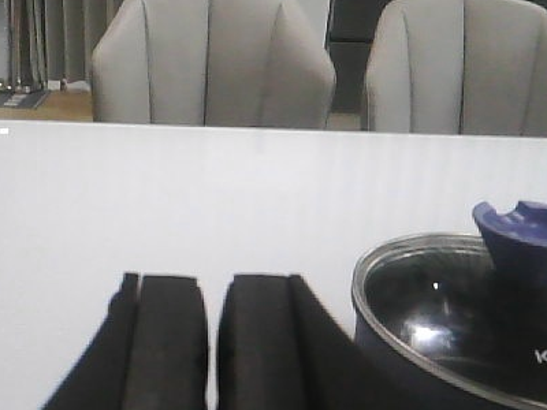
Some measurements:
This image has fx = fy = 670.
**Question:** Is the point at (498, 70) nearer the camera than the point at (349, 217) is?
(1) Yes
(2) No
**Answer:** 2

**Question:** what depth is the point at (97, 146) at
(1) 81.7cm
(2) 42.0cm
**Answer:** 1

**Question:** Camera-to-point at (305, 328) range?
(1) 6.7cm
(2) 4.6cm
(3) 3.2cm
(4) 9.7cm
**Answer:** 4

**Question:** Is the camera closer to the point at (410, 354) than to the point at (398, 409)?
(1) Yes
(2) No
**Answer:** 2

